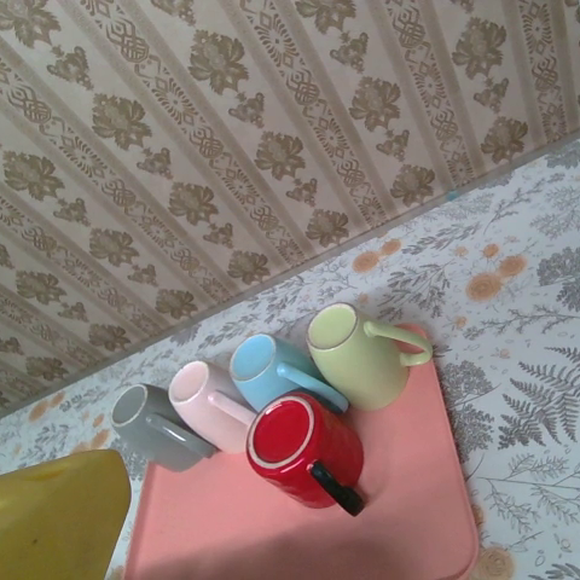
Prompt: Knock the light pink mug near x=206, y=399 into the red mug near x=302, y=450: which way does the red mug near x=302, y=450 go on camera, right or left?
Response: right

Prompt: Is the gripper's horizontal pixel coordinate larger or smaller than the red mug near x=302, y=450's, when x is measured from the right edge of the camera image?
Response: smaller

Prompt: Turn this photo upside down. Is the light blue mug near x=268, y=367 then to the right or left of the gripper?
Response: right

